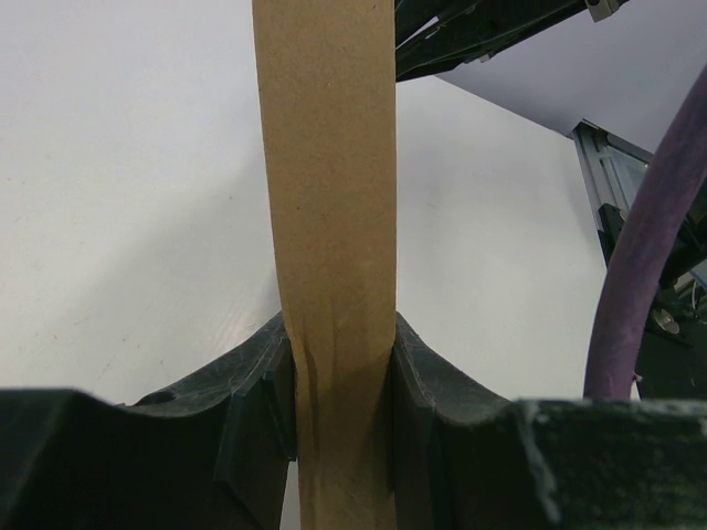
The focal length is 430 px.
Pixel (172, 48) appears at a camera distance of 455 mm.
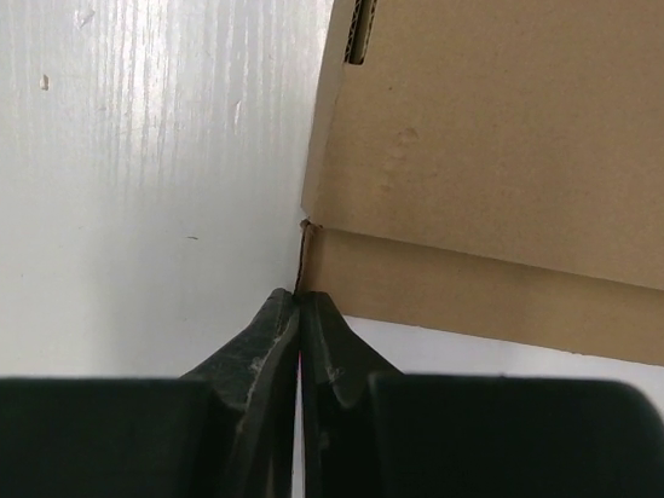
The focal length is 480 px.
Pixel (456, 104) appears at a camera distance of 127 mm.
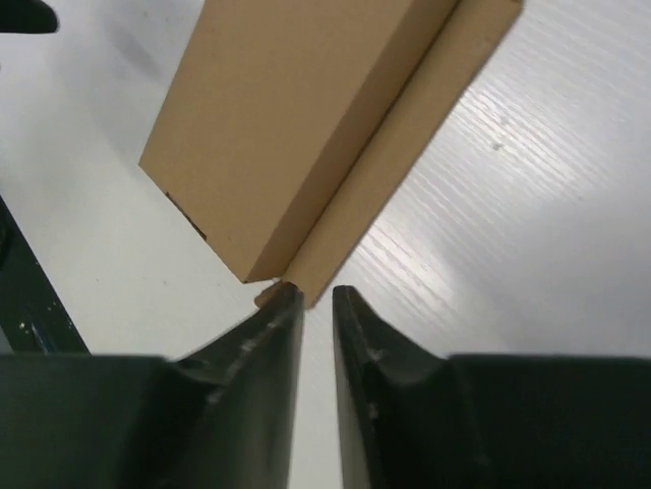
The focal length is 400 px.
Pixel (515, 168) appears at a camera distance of 197 mm.
